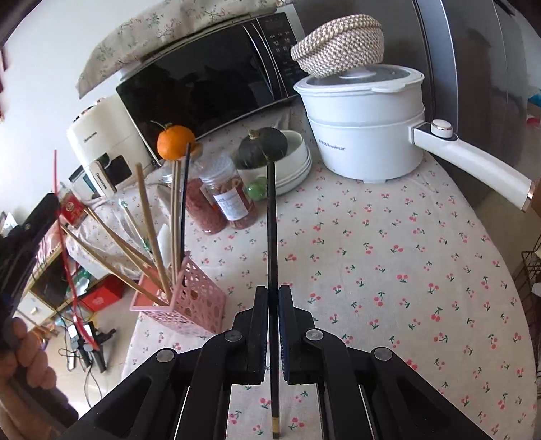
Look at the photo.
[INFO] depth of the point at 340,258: 0.283 metres
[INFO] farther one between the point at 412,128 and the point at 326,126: The point at 326,126
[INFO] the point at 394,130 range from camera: 0.271 metres
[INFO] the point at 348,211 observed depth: 0.336 metres
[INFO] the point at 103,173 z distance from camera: 0.462 metres
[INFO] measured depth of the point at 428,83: 0.317 metres
